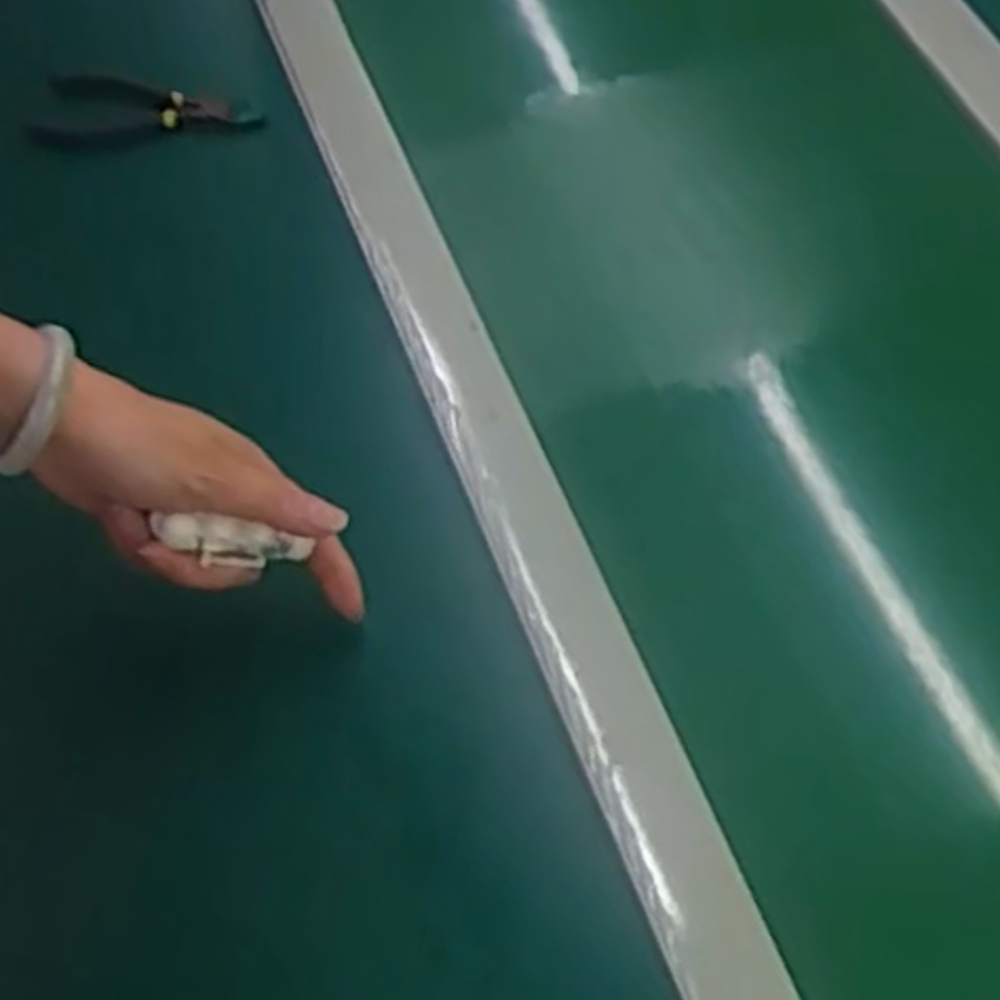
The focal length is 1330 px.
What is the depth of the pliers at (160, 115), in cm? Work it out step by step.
Edges: (28, 123), (266, 123)
Actual size parallel to the image plane ≈ 13.5 cm
Size in pixels = 266 - 28 = 238 px
Depth = focal length * actual size / size in pixels = 1330 * 13.5 / 238 = 75.4 cm
